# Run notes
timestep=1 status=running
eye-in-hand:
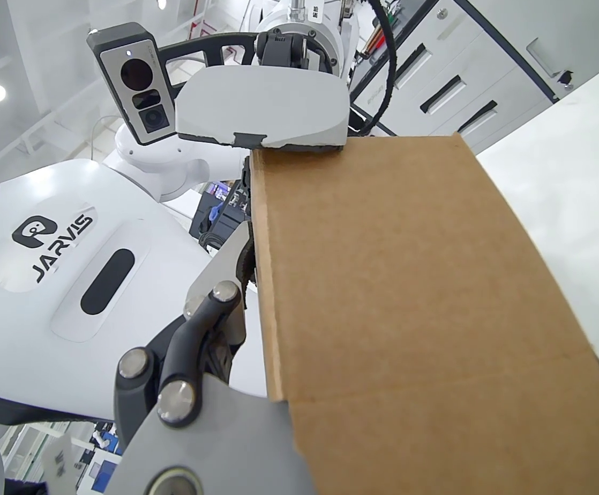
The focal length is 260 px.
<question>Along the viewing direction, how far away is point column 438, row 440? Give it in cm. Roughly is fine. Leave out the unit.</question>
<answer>6</answer>
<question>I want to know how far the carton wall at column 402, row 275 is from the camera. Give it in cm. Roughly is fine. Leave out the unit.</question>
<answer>8</answer>
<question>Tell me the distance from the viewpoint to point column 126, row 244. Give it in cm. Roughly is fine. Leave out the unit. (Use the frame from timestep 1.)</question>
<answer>26</answer>
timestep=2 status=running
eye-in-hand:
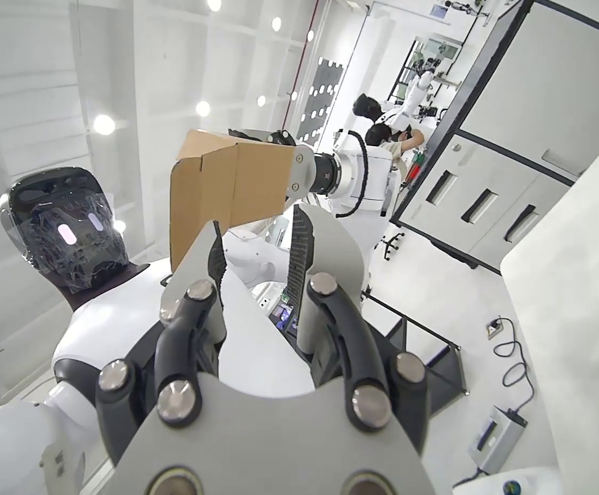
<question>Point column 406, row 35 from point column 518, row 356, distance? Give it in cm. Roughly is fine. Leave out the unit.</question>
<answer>677</answer>
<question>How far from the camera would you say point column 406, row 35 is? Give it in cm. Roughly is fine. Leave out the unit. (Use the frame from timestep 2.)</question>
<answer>541</answer>
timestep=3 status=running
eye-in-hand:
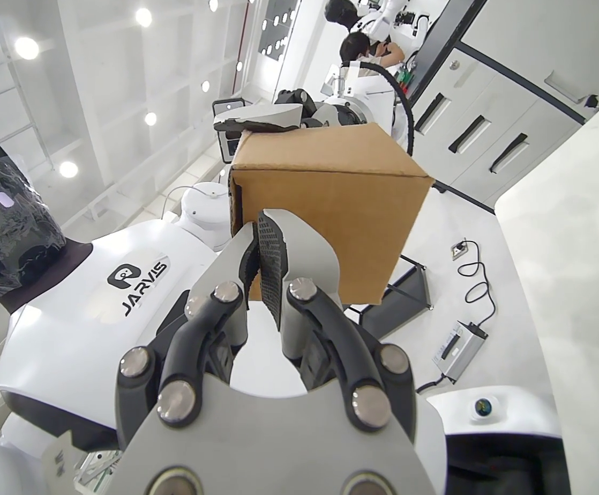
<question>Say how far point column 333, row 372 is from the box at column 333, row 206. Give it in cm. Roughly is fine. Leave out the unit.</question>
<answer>7</answer>
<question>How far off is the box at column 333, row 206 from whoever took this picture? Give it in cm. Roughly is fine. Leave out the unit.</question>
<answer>12</answer>
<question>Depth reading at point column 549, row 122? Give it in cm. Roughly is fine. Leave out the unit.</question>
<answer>70</answer>
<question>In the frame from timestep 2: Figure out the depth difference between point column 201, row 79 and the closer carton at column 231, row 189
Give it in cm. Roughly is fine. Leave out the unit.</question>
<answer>422</answer>
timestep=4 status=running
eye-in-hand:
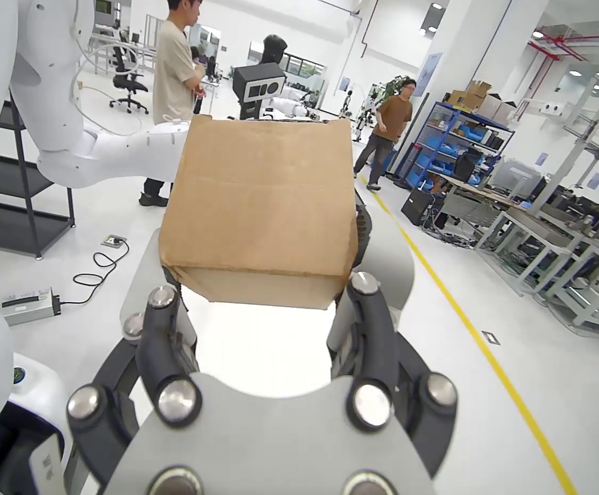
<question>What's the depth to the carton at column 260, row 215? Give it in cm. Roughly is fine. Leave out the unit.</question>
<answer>11</answer>
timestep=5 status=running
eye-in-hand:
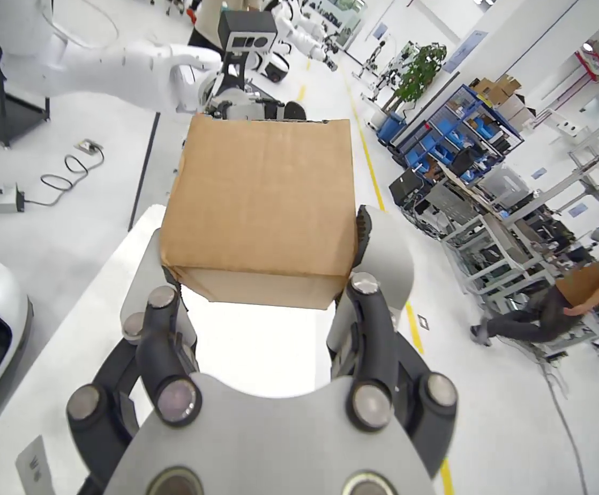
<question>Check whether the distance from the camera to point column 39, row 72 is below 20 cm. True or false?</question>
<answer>false</answer>
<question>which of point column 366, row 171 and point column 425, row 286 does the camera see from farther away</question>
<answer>point column 366, row 171</answer>
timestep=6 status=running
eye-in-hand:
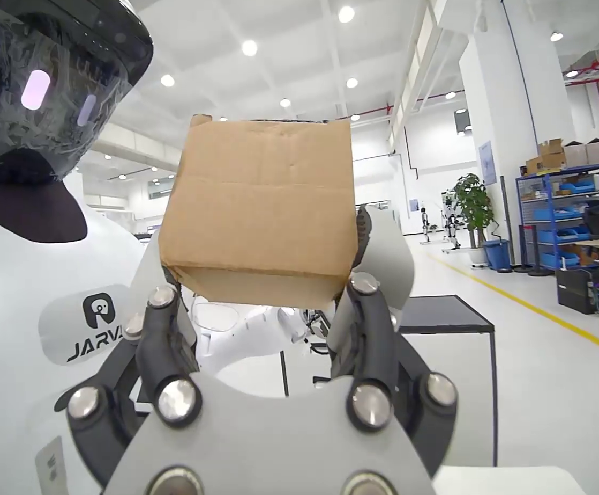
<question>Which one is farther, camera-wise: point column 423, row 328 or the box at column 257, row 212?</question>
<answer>point column 423, row 328</answer>
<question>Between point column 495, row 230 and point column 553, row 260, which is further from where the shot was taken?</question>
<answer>point column 495, row 230</answer>
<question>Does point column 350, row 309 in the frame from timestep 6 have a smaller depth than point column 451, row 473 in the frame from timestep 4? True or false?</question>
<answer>true</answer>
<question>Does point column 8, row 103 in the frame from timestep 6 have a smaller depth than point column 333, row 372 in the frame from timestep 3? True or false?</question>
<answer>false</answer>
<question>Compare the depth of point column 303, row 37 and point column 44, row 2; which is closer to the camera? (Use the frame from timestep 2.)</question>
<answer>point column 44, row 2</answer>
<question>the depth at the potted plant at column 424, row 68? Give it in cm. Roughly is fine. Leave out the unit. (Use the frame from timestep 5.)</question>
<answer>423</answer>
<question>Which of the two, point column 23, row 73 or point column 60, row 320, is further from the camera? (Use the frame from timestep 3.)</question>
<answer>point column 23, row 73</answer>
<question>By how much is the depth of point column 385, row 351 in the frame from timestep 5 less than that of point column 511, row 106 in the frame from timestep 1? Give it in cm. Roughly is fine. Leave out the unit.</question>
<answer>65</answer>
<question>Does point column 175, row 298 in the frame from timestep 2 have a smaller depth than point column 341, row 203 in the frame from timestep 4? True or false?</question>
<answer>true</answer>
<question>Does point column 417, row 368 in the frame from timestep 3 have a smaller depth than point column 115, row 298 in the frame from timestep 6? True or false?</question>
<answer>false</answer>
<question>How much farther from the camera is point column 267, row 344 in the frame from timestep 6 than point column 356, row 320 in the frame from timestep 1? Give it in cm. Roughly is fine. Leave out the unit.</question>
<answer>54</answer>
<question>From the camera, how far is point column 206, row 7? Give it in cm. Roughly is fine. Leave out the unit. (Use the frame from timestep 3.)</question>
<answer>458</answer>
